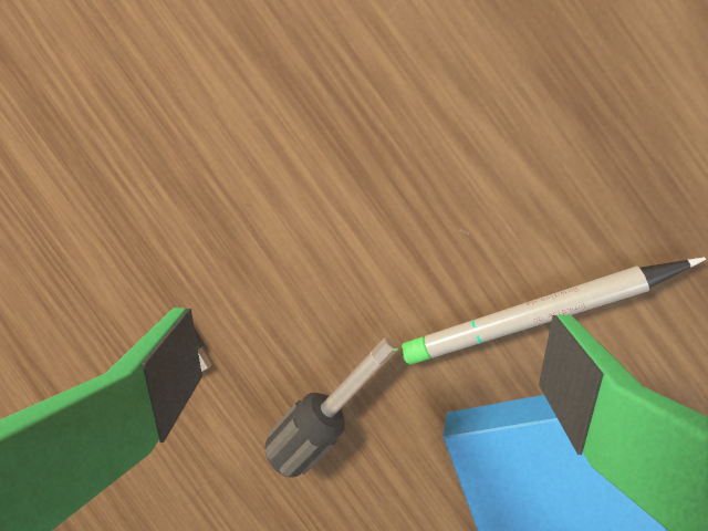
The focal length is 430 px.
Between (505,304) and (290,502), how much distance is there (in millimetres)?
168

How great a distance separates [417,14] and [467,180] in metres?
0.07

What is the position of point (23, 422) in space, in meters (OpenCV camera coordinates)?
(-0.054, 0.026, 0.070)

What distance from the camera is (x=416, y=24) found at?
0.17m

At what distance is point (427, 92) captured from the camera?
17.6 cm

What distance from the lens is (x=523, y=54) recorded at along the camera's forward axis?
16.3 centimetres

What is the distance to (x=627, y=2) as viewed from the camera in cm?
15.1

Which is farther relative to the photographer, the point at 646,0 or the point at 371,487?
the point at 371,487

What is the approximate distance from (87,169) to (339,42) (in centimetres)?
15.6

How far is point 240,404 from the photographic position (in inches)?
9.47

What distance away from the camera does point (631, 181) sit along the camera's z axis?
0.16 m

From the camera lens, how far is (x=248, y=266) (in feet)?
0.72

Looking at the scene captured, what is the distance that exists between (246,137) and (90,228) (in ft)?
0.38

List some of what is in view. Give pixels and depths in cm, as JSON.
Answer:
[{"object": "pen", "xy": [543, 310], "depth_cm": 17.2}, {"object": "box", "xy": [532, 474], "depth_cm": 17.7}, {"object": "screwdriver", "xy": [319, 419], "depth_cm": 20.0}]

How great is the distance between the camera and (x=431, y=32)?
171 millimetres

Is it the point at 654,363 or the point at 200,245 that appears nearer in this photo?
the point at 654,363

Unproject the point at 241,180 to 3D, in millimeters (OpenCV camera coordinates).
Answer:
(-55, -41, 210)
